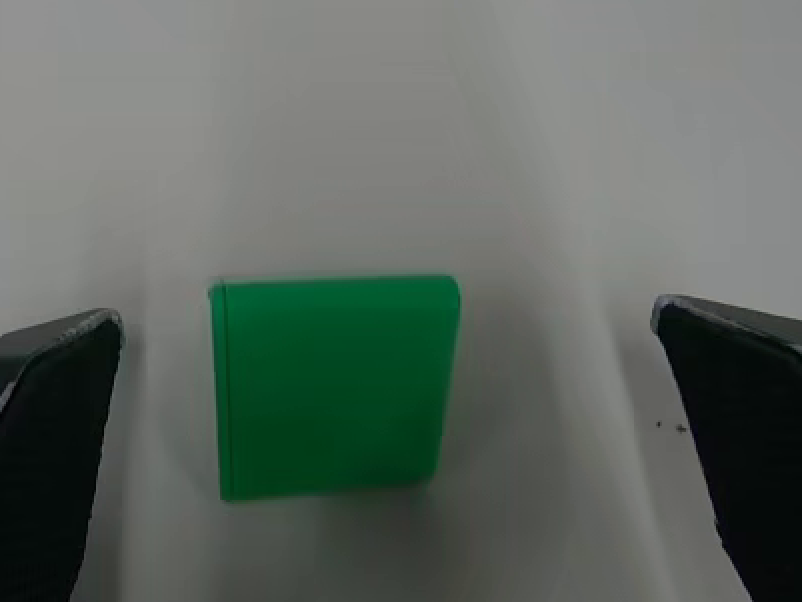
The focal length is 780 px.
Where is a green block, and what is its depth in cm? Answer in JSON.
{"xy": [335, 383], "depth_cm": 10.0}
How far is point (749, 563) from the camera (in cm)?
8.1
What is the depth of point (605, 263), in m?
0.139
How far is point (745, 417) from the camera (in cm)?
8.1
